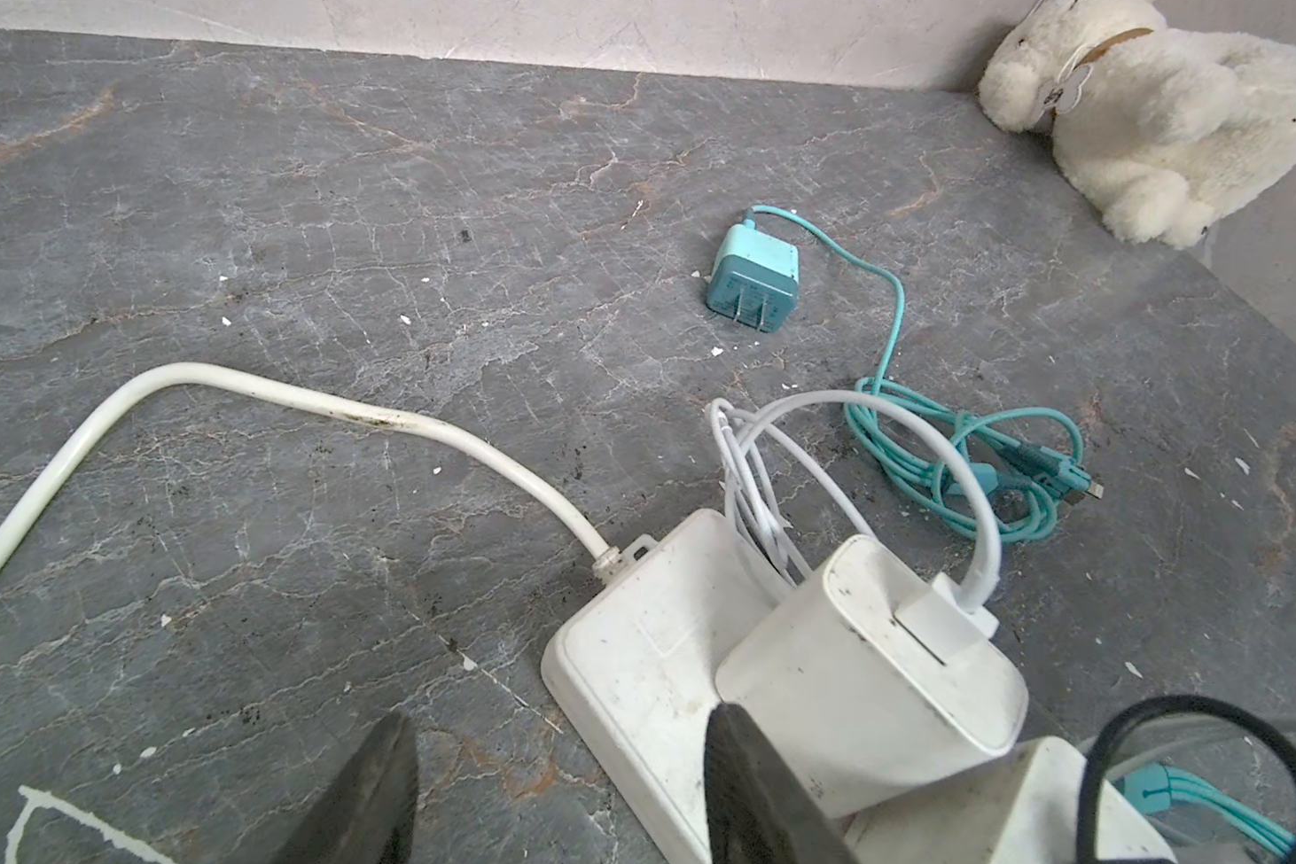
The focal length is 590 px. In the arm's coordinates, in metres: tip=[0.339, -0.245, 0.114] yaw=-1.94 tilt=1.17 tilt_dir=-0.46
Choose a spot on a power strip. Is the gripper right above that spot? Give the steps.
Power strip: at (634, 646)
Spot straight below the gripper: (489, 841)
Offset right in the picture ≈ 0.038 m
Offset up in the picture ≈ 0.044 m
Picture right, in the arm's axes = (cos(yaw), sin(yaw)) = (cos(-1.94), sin(-1.94)) = (-0.361, -0.933)
Picture up, in the arm's axes = (-sin(yaw), cos(yaw)) = (0.933, -0.361)
Move = offset right × picture right + offset up × picture up = 0.038 × (-0.361, -0.933) + 0.044 × (0.933, -0.361) = (0.027, -0.051) m
Goal = tip + move = (0.339, -0.245) + (0.027, -0.051) = (0.366, -0.296) m
Distance to move = √(0.027² + (-0.051)²) = 0.058 m
Lined up (within 0.02 m)? 0.058 ≥ 0.02, so no
